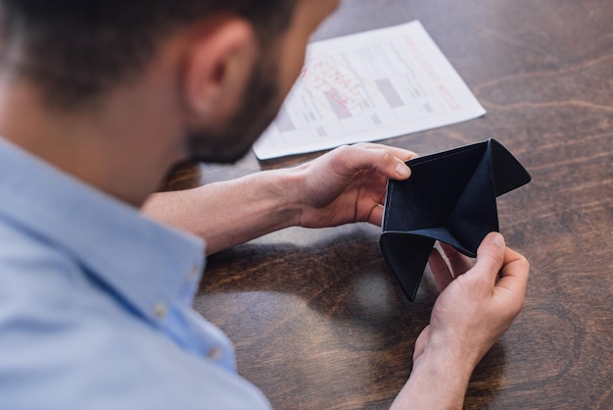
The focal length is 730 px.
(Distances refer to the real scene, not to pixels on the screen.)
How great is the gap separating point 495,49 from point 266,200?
61 centimetres

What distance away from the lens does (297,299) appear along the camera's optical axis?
39.9 inches

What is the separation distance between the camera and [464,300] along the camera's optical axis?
94cm

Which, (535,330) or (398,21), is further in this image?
(398,21)

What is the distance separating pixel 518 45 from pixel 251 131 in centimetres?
87

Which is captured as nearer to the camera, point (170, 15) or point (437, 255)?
point (170, 15)

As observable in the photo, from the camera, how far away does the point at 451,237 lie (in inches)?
39.9

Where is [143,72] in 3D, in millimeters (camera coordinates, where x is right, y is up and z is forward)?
(-137, 112, 617)

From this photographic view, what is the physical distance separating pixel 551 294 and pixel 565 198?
7.7 inches

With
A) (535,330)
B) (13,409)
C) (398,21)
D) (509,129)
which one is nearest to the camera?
(13,409)

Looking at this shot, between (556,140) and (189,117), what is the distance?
775mm

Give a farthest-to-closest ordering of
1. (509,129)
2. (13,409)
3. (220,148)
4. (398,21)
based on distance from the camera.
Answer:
(398,21), (509,129), (220,148), (13,409)

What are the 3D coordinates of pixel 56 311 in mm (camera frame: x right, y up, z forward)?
(-202, -86, 591)

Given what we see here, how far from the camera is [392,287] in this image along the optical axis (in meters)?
1.03

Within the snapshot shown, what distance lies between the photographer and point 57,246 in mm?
628

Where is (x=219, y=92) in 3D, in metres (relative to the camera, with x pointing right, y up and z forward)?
(-0.08, 0.10, 0.66)

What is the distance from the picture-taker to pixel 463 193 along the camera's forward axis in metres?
1.01

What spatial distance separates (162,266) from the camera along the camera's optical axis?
693 mm

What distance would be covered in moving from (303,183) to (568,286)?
0.41 metres

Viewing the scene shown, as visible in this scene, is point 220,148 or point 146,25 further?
point 220,148

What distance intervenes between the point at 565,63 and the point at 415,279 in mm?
648

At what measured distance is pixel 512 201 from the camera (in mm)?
1137

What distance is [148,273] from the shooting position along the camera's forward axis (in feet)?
2.23
